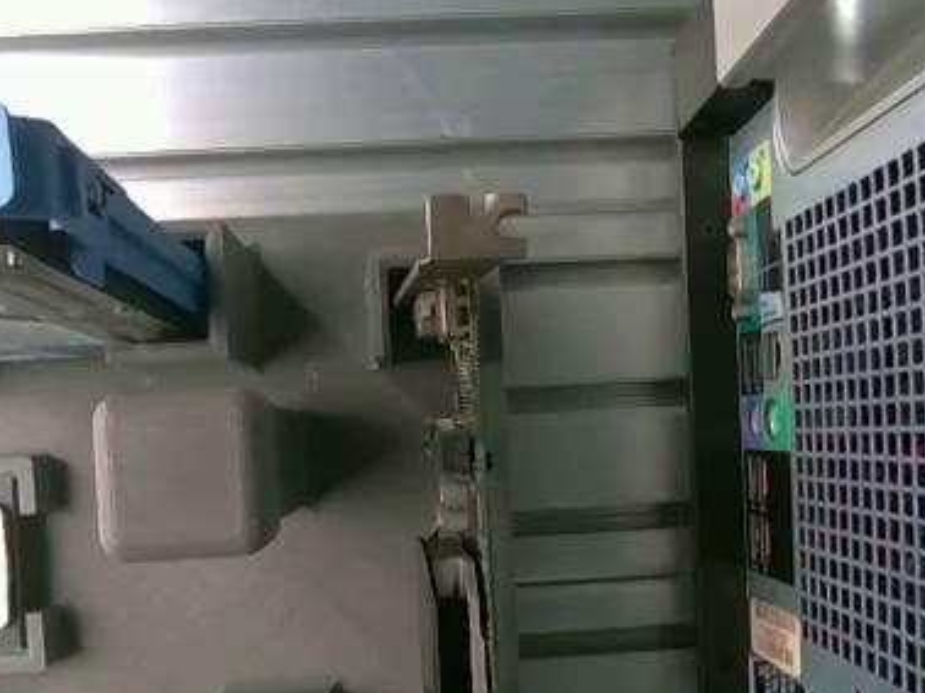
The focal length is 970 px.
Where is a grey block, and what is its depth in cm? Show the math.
Position in the image: (196, 476)
Opposite edges: (192, 390), (201, 557)
Size in pixels = √((201 - 192)² + (557 - 390)²) = 167 px
Real size ≈ 2.8 cm
Distance from the camera = focal length · real size / size in pixels = 970 · 2.8 / 167 = 16.3 cm
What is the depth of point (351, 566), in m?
0.305
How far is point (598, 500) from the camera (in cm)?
31.1
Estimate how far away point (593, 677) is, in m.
0.313
